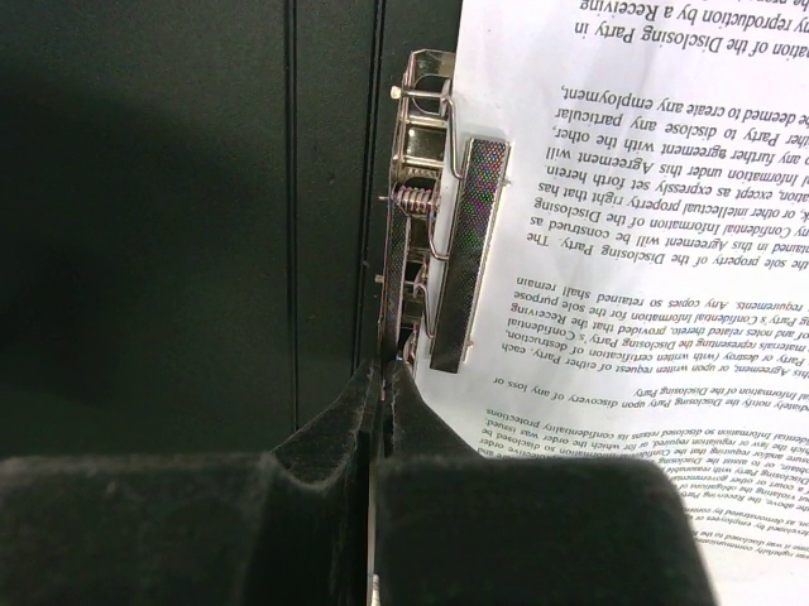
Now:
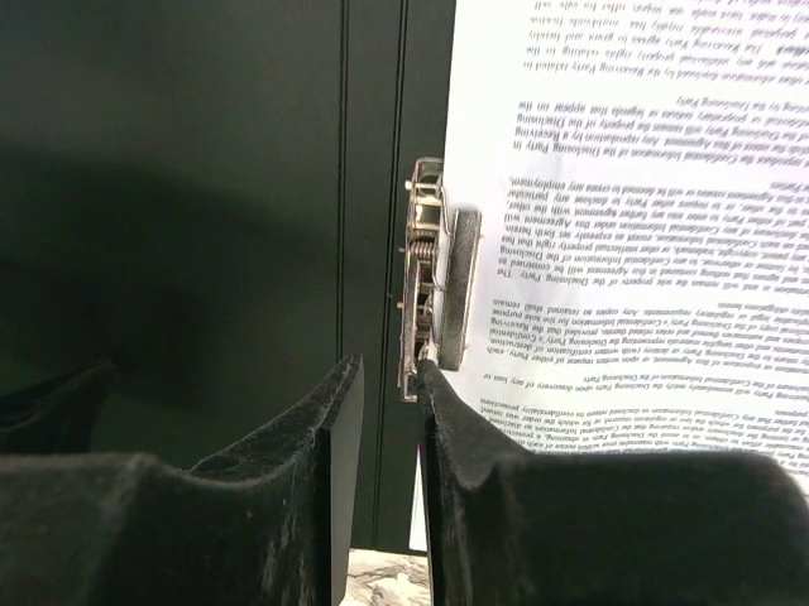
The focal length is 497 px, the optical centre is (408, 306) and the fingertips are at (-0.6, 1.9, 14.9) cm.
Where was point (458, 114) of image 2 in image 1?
out of view
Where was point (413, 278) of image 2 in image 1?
[399, 240]
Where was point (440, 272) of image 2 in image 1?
[440, 232]
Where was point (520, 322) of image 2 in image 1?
[553, 312]
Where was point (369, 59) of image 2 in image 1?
out of view
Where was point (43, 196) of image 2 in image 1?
out of view
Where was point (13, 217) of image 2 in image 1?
out of view
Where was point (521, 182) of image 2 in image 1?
[580, 94]
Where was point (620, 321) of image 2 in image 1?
[699, 316]
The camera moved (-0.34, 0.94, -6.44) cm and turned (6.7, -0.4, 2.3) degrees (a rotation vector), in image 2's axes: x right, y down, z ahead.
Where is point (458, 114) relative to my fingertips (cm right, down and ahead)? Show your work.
Match in image 1: out of view, so can't triangulate
Estimated depth ≈ 16.9 cm
Right of the camera = (x − centre x) × depth ÷ focal length = (458 − 408) × 16.9 ÷ 497 = 1.7 cm
Down from the camera = (y − centre y) × depth ÷ focal length = (114 − 306) × 16.9 ÷ 497 = -6.5 cm
Offset = (right, down, depth) − fingertips = (1.7, -6.5, 16.9) − (-0.6, 1.9, 14.9) = (2.3, -8.4, 2.0) cm
Would the fingertips close on that exact spot? no
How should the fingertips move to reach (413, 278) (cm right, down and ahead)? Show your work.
Match in image 1: (399, 240)
Lens distortion: small
Without the rotation = (399, 240) rotated by (-6.7, 0.4, -2.3) degrees = (401, 299)
Shift in y = 299 − 278 = 21 px
Pixels from centre = 299 − 306 = -7 px
Depth = (focal length × move down − pixels from centre × move ahead) ÷ shift = (497 × 0.94 − (-7) × (-6.44)) ÷ 21 = (467.18 − 45.08) ÷ 21 = 422.1 ÷ 21 = 20.1 cm
Right of the camera = (x − centre x) × depth ÷ focal length = (413 − 408) × 20.1 ÷ 497 = 0.2 cm
Down from the camera = (y − centre y) × depth ÷ focal length = (278 − 306) × 20.1 ÷ 497 = -1.1 cm
Offset = (right, down, depth) − fingertips = (0.2, -1.1, 20.1) − (-0.6, 1.9, 14.9) = (0.8, -3.0, 5.2) cm
Would the fingertips close on that exact spot? no
